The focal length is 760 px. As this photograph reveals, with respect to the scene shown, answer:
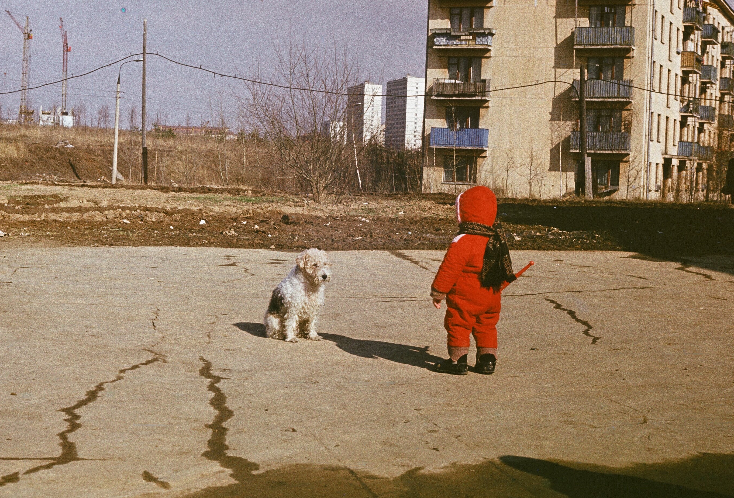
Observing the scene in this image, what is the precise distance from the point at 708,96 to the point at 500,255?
71117 mm

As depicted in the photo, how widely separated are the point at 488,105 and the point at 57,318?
44.2 meters

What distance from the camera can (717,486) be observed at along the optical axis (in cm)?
352

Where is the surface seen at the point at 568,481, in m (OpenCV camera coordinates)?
(0.94, 1.08, 3.55)

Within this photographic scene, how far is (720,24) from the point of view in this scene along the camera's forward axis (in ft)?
236

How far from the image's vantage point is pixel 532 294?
9.22 meters

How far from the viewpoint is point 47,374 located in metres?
5.19

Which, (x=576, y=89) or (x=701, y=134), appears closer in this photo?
(x=576, y=89)

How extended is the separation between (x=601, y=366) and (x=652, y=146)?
4713 centimetres

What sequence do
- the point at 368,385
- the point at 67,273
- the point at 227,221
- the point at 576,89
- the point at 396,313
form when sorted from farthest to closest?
the point at 576,89 > the point at 227,221 > the point at 67,273 > the point at 396,313 > the point at 368,385

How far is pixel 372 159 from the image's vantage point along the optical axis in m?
44.9

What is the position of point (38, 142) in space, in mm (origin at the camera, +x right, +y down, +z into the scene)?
(-24650, -7991, 56515)

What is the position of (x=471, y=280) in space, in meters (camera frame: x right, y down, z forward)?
(0.79, 0.24, 5.72)

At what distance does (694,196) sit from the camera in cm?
5357

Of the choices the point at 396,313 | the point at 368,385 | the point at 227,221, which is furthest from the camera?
the point at 227,221

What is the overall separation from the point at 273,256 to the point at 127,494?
8902 mm

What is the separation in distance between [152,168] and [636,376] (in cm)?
5732

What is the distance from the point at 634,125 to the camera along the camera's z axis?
47.2 meters

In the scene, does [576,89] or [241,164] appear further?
[241,164]

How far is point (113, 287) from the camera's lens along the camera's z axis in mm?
8708

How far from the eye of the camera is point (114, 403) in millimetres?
4618

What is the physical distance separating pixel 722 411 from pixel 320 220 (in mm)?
14184

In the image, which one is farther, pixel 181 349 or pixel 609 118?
pixel 609 118
